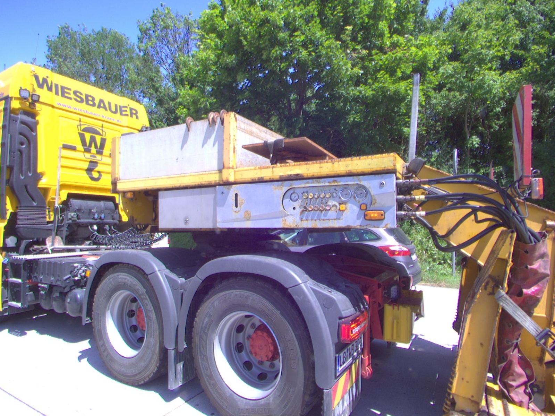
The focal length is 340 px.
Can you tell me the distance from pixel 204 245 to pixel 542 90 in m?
2.65

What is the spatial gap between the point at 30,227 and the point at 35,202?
339mm

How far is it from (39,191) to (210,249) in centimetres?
320

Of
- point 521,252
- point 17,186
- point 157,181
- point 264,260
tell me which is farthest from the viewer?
point 17,186

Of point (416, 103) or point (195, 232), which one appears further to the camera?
point (195, 232)

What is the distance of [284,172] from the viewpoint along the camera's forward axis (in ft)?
7.23

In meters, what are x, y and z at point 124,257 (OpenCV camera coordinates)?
(-1.93, 0.60, 4.21)

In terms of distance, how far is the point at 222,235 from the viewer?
3000 mm

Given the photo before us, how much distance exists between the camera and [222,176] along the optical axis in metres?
2.52

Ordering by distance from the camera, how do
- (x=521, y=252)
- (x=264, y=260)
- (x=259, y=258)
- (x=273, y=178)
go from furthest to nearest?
(x=264, y=260) > (x=259, y=258) > (x=273, y=178) > (x=521, y=252)

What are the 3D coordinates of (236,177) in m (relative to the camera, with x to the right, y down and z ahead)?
(-0.29, -0.20, 2.36)

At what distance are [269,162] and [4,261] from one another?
4003 millimetres

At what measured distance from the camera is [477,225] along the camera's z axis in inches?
86.8

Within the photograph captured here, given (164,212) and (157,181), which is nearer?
(157,181)

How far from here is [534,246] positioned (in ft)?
5.71

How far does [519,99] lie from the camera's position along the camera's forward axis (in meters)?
1.80

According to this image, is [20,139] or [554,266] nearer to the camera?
[554,266]

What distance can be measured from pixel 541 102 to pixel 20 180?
5.51 m

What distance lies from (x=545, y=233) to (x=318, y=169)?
136 cm

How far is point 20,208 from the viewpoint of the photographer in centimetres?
450

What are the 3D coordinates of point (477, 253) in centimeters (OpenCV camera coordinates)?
(127, 28, 221)

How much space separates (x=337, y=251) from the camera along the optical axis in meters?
3.90

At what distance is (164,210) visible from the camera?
3.44m
